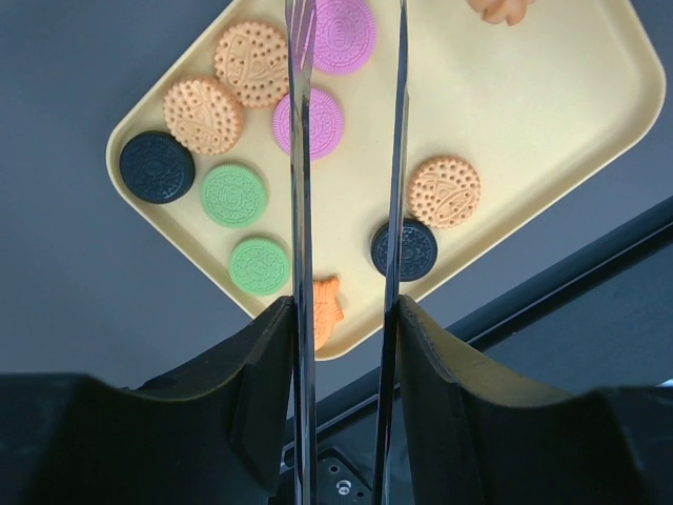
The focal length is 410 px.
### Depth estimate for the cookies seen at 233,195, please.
27.4 centimeters

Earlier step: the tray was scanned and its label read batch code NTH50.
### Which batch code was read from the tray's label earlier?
NTH50

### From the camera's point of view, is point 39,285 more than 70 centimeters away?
no

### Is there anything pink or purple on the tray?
Yes, there are pinkish-purple round discs on it.

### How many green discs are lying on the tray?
There are two green discs on the tray.

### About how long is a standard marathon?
A standard marathon is about 42.2 kilometres long.

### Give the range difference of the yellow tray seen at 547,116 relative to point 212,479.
19.9 centimeters

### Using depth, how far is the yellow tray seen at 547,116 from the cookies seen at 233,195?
21.1 centimeters

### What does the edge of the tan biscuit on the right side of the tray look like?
It has a scalloped edge with a ring of small dots just inside it.

